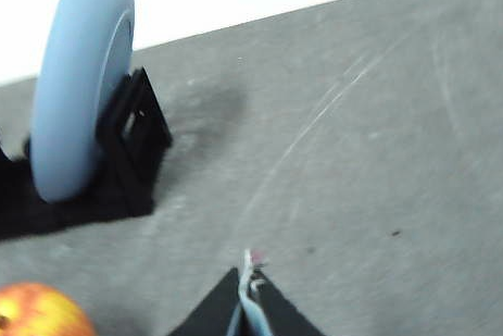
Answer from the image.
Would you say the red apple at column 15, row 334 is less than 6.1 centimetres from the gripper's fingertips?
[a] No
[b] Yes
a
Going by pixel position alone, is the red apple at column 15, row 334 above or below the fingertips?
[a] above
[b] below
b
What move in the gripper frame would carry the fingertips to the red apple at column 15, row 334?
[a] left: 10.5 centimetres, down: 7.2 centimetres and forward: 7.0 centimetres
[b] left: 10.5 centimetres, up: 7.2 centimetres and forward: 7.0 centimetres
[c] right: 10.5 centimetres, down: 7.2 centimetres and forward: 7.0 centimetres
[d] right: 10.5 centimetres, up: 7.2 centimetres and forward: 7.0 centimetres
a
